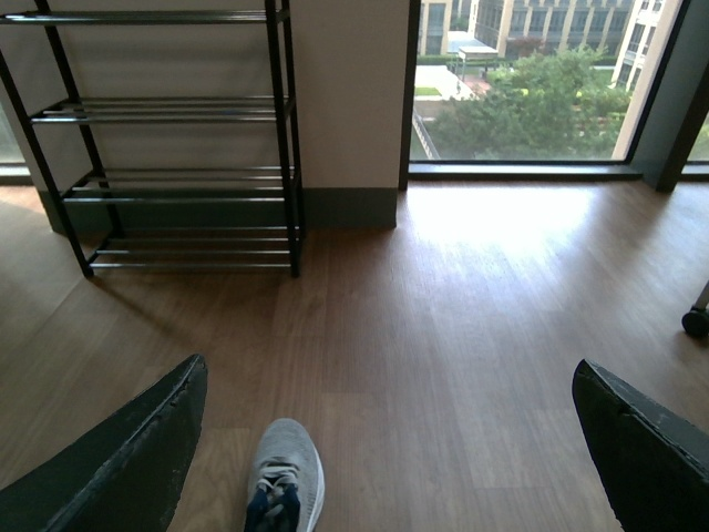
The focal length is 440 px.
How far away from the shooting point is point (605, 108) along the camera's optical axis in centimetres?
154.4

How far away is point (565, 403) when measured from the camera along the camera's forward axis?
0.722 meters

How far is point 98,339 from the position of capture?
838 millimetres

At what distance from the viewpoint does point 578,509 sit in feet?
1.891

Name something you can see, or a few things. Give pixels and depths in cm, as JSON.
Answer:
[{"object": "sneaker", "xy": [285, 482], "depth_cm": 55.9}]

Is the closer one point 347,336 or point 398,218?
point 347,336

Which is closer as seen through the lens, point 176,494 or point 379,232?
point 176,494

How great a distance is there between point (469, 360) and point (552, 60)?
46.62 inches

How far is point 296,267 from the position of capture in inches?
40.68

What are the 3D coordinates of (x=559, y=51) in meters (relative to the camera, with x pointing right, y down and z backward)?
(0.681, -0.730, -1.451)

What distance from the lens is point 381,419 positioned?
693 mm

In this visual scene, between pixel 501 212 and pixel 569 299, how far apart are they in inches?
18.16

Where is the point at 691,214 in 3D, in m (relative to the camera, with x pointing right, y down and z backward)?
(1.036, -0.175, -1.343)

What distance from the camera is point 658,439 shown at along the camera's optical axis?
74 millimetres

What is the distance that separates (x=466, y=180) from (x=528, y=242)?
0.475 meters

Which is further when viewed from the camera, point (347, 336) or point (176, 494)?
point (347, 336)

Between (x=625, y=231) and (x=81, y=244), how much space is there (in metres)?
1.498

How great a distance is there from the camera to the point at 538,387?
0.750 m
